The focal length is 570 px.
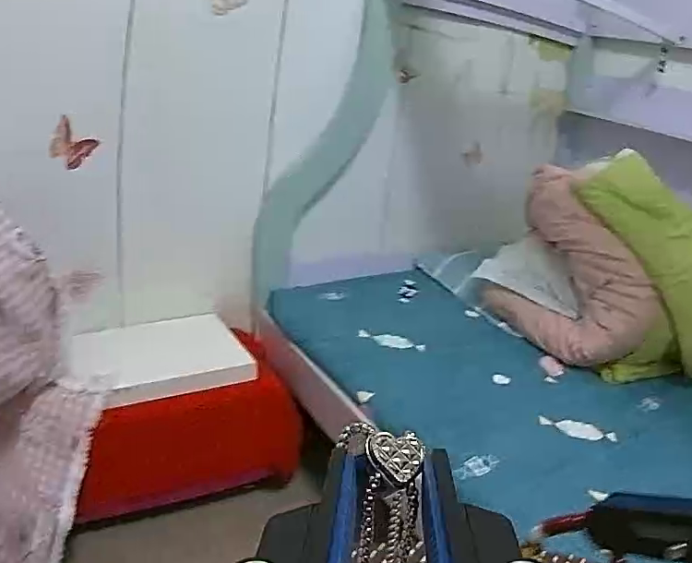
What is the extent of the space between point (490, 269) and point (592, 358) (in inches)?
15.85

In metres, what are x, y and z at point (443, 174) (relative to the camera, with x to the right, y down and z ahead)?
(0.310, -0.347, 1.792)

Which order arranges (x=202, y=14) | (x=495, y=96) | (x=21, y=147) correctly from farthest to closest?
(x=495, y=96), (x=202, y=14), (x=21, y=147)

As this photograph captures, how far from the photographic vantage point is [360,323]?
147.6 cm

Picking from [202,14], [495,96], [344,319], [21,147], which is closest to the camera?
[21,147]

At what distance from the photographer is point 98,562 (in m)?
1.12

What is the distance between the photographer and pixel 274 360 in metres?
1.53

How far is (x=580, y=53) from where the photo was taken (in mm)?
1859

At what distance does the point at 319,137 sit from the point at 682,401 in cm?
119.4

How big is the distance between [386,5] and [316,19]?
20.6 cm

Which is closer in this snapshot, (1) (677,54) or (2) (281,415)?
(2) (281,415)

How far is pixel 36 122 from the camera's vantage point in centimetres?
115.9

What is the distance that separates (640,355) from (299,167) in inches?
40.66

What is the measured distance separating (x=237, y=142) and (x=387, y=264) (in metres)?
0.64

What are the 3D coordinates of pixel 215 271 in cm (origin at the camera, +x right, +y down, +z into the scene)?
(-36.0, -3.0, 153.8)

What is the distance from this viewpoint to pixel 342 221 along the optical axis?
1.67m

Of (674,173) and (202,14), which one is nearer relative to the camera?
(202,14)

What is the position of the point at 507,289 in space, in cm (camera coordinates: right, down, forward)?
(44.7, 1.8, 152.7)

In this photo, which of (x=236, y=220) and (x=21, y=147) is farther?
(x=236, y=220)

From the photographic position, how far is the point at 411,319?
1530mm

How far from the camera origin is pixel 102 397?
1.15 m

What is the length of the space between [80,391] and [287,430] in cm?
52.4

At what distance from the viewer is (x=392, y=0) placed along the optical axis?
145.8cm
